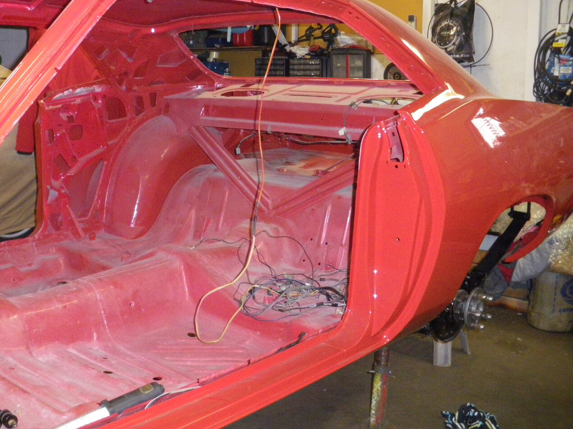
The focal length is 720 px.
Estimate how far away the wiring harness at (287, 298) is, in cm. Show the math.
Endpoints: (239, 301), (346, 290)
True size: about 31.6 cm
Size in the image = sqrt((346 - 239)^2 + (301 - 290)^2) = 108 px
Distance = focal length * true size / size in the image = 720 * 31.6 / 108 = 210.7 cm
